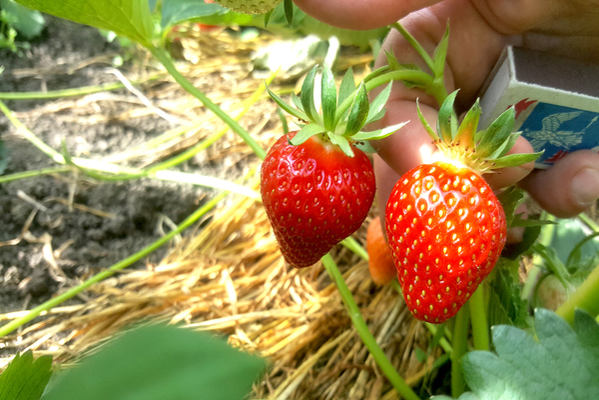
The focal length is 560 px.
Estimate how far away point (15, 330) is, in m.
0.189
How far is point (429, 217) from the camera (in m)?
0.124
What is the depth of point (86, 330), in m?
0.189
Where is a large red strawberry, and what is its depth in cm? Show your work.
Pixel: (451, 215)
Opposite edges: (421, 319), (477, 105)
Apparent size = sqrt((477 - 421)^2 + (319 - 105)^2) = 221 px
Physical size ≈ 4.9 cm
Depth = focal length * physical size / apparent size = 560 * 4.9 / 221 = 12.4 cm
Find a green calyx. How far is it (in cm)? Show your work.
Pixel: (336, 111)
Opposite edges: (269, 93), (400, 127)
Apparent size = sqrt((400 - 269)^2 + (127 - 93)^2) = 135 px
Physical size ≈ 3.1 cm
Depth = focal length * physical size / apparent size = 560 * 3.1 / 135 = 12.9 cm
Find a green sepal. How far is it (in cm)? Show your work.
Pixel: (328, 99)
Opposite edges: (327, 68), (329, 130)
Apparent size = sqrt((329 - 327)^2 + (130 - 68)^2) = 62 px
Physical size ≈ 1.4 cm
Depth = focal length * physical size / apparent size = 560 * 1.4 / 62 = 12.6 cm
